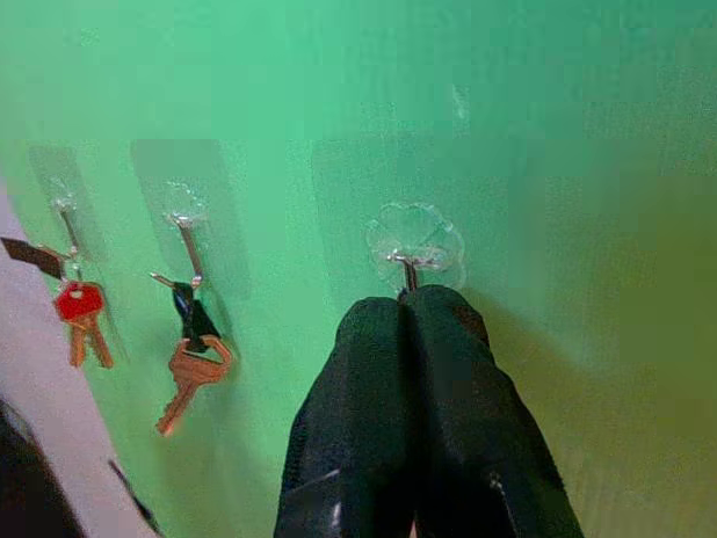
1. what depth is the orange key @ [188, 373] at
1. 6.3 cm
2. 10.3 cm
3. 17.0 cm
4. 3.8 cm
3.
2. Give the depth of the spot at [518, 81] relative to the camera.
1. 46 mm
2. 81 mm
2.
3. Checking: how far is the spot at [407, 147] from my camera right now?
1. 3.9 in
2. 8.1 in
1.
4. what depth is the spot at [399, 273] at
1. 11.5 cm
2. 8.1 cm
1.
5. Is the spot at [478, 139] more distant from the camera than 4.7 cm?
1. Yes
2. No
1.
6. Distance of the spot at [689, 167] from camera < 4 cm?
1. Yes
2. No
2.
